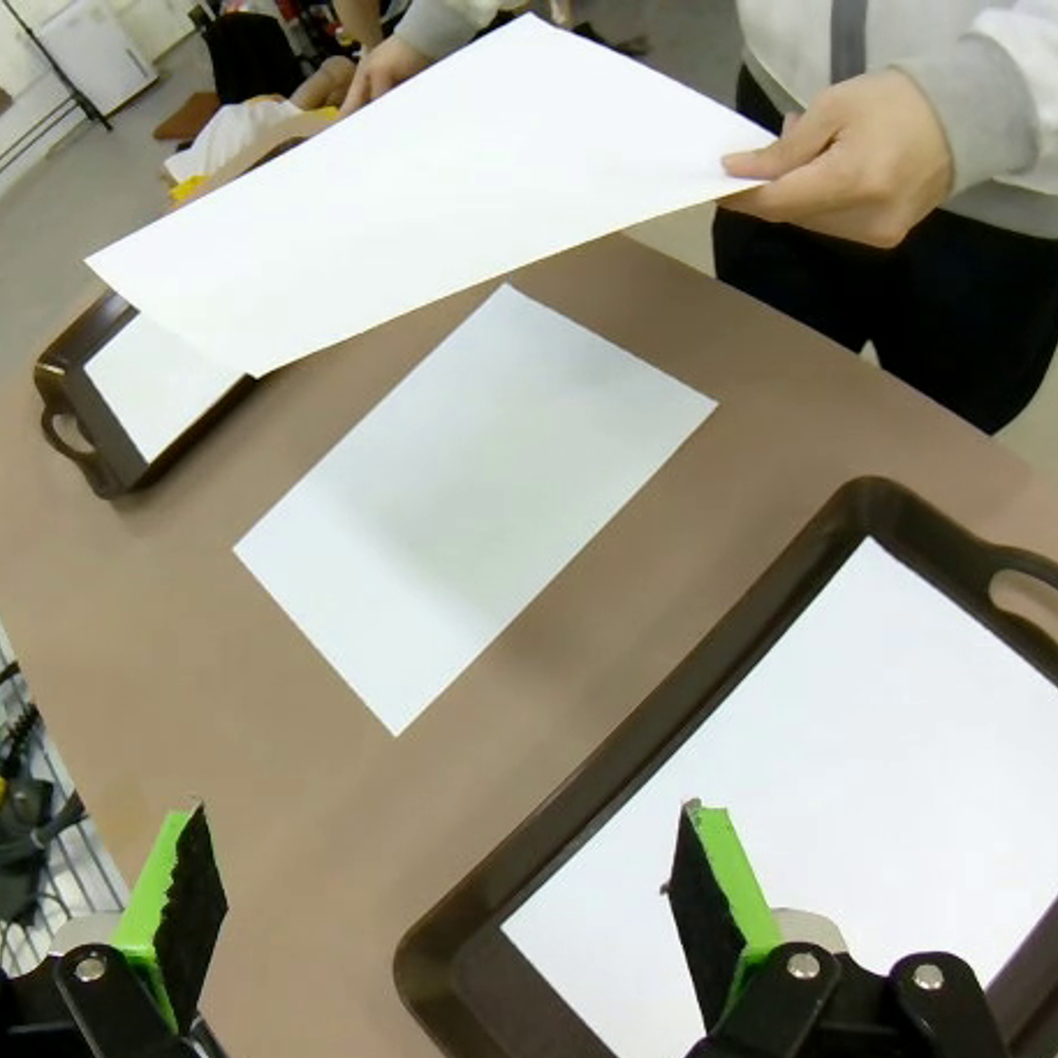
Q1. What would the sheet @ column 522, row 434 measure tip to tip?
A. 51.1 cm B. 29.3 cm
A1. B. 29.3 cm

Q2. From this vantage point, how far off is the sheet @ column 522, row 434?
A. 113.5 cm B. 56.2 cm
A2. B. 56.2 cm

